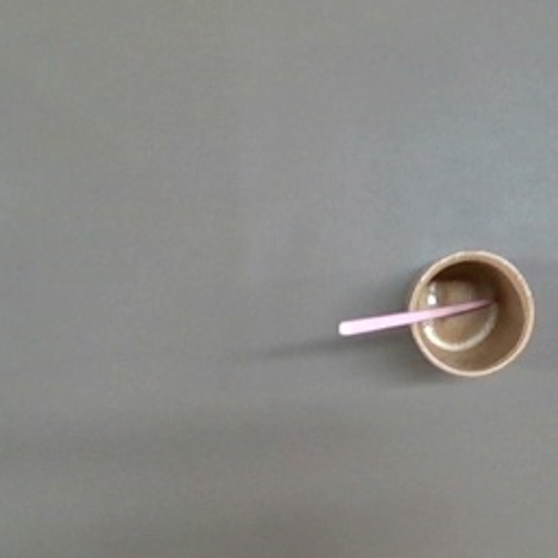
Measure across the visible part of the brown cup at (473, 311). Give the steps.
True span ≈ 9.6 cm
Opposite edges: (415, 341), (526, 286)
Span in the image = √((526 - 415)² + (341 - 286)²) = 124 px
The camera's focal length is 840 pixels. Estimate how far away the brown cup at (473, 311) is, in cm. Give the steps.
Depth = focal length × true span / span in the image = 840 × 9.6 / 124 = 65.0 cm
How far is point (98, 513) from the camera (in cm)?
69.3
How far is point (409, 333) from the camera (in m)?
0.668
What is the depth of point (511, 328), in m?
0.625
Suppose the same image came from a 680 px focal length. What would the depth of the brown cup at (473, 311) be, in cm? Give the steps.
Depth = focal length × true span / span in the image = 680 × 9.6 / 124 = 52.6 cm
